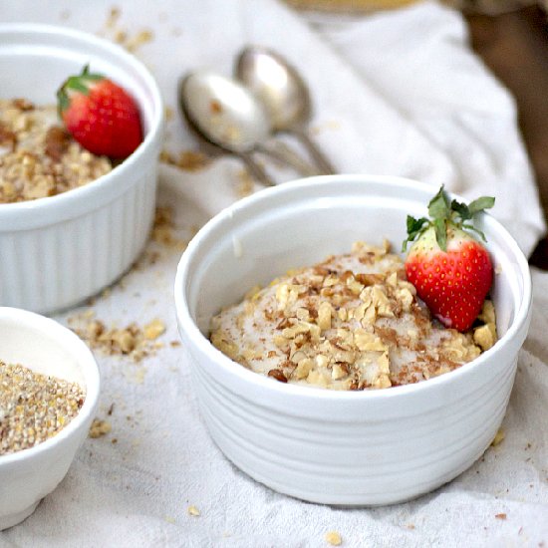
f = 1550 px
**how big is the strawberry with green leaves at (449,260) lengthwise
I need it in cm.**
Roughly 4.4 cm.

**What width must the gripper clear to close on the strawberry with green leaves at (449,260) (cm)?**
Roughly 2.5 cm.

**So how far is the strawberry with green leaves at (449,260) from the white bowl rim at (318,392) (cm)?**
Roughly 7.1 cm.

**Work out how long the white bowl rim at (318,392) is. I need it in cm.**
Roughly 10.0 cm.

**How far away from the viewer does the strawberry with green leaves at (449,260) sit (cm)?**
Roughly 46.8 cm.

